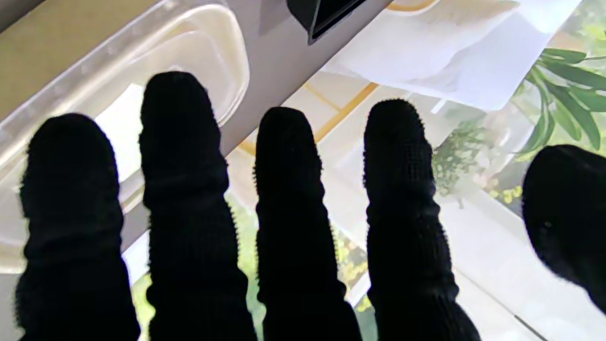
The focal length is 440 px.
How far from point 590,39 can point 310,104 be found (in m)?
0.368

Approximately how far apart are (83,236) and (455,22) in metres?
0.590

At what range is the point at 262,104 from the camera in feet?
1.660

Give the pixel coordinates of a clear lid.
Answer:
(99,96)

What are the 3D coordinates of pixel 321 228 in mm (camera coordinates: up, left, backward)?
(-16, -5, -125)

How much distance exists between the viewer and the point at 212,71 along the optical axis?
0.245 meters

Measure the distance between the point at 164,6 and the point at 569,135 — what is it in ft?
1.557

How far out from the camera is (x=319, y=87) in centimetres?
56.6

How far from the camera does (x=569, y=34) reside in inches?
22.36

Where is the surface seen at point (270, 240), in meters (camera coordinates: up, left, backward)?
(-0.019, 0.009, -0.122)

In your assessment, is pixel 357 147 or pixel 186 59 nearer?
pixel 186 59

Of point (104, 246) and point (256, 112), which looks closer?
point (104, 246)

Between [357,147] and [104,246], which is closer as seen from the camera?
[104,246]

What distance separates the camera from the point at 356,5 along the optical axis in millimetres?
428

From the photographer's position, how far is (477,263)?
1.471 feet

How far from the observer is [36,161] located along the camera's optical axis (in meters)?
0.087

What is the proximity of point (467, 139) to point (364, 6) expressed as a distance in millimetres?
213

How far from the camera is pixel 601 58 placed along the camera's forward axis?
1.806 ft
